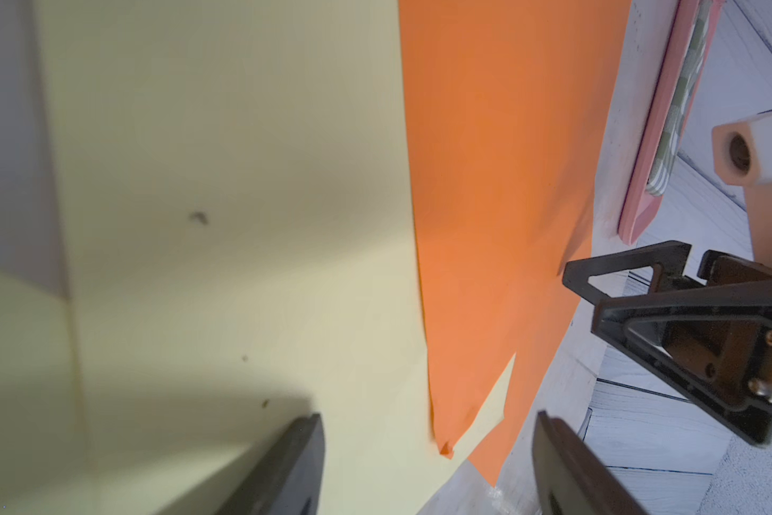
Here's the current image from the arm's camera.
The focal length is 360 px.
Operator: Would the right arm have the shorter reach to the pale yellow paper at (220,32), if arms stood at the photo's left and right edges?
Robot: no
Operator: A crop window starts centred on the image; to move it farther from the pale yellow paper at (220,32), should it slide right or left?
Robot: right
